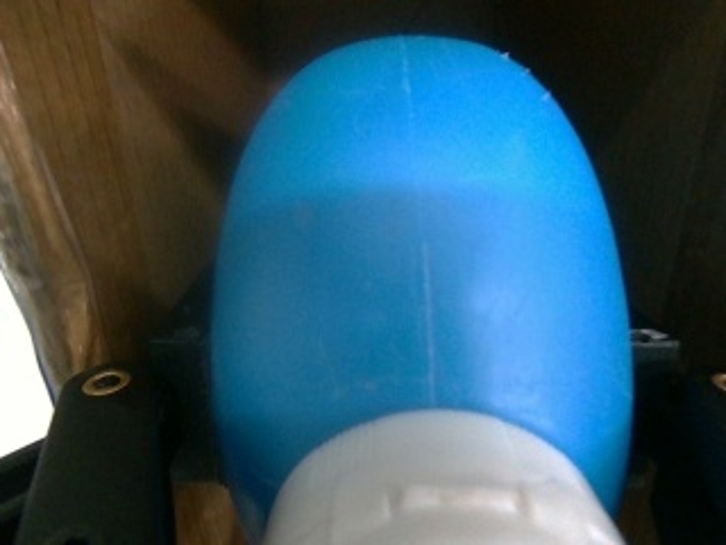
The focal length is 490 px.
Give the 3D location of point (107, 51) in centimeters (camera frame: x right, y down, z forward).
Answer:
(-3.9, -3.3, 7.2)

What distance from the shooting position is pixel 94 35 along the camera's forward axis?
69 mm

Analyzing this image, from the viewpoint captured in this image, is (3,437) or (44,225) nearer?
(44,225)

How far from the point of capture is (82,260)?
59 millimetres

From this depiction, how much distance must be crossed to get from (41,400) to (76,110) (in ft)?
0.929

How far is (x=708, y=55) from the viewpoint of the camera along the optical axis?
79 millimetres

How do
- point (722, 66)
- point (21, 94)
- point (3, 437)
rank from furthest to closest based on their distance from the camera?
point (3, 437), point (722, 66), point (21, 94)

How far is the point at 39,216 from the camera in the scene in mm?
56

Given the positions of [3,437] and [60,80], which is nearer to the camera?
[60,80]

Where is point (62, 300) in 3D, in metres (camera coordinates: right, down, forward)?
(-0.038, 0.004, 0.060)

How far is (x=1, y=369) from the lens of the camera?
27.4cm

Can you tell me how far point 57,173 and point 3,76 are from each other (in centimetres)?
1.2

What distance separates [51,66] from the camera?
59 mm

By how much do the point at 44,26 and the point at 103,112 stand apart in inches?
0.58

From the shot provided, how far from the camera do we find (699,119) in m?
0.083

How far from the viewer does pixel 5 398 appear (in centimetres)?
28.2

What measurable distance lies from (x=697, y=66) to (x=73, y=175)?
96 millimetres
